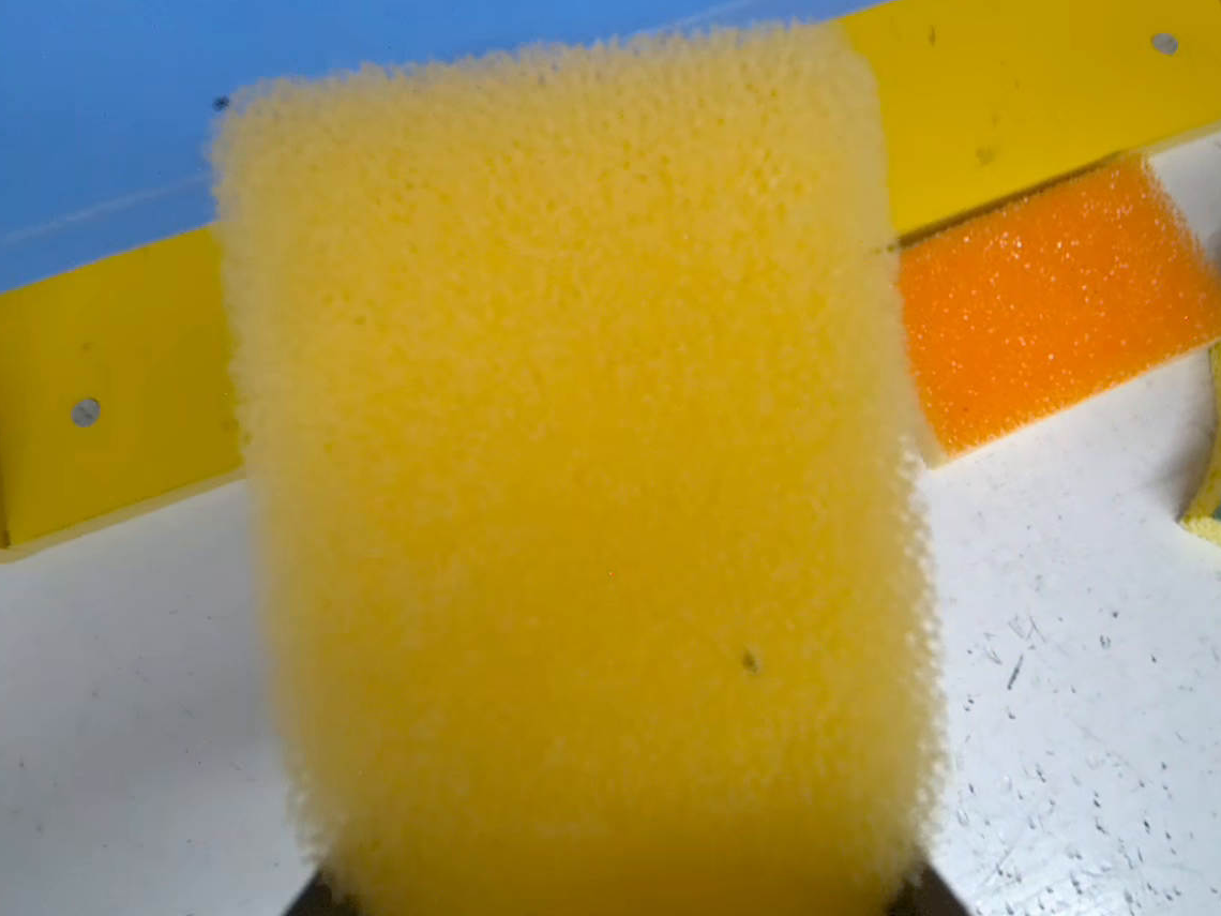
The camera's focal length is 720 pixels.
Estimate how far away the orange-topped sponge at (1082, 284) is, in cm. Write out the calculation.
Actual span: about 11.1 cm
Opposite edges: (910, 359), (1193, 236)
Span in pixels = sqrt((1193 - 910)^2 + (359 - 236)^2) = 309 px
Distance = focal length * actual span / span in pixels = 720 * 11.1 / 309 = 25.9 cm
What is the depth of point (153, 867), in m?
0.227
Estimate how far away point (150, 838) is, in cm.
22.9
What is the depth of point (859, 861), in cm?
7.5
